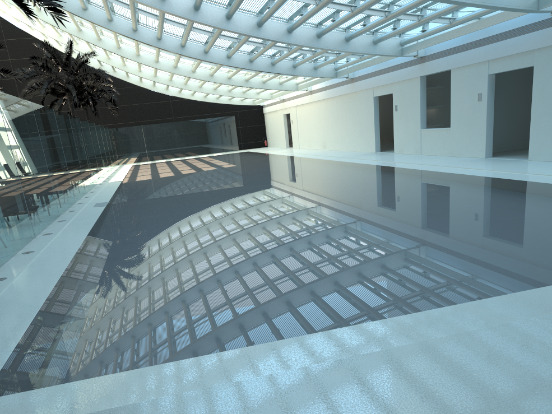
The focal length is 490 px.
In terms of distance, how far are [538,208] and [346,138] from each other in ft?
59.1

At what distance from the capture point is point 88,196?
16.5m

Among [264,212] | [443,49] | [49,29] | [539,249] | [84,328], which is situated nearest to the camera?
[84,328]

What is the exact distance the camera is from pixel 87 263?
704cm

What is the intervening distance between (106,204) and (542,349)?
12850mm

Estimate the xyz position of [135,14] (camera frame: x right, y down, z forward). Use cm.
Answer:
(-488, -653, 1840)

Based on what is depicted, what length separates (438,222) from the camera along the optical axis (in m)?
7.24

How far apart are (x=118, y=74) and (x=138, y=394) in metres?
38.1

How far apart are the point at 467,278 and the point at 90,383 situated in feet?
11.4

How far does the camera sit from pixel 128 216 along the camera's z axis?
36.9 ft

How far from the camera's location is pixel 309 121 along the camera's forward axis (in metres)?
30.5

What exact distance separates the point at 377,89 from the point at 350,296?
704 inches

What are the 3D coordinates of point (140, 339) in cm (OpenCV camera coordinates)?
(-115, 111, 400)

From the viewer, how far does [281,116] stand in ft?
120

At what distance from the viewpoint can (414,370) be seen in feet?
9.58

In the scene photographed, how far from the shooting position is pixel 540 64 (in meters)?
12.6

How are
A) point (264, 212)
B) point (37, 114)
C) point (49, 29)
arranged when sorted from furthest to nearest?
point (49, 29) → point (37, 114) → point (264, 212)

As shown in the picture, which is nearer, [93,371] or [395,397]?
[395,397]

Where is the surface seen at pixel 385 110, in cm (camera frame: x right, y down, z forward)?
(641, -556, 3014)

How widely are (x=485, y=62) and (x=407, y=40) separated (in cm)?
307

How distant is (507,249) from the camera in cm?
548

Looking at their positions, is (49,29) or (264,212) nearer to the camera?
(264,212)

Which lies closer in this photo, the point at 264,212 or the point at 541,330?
the point at 541,330
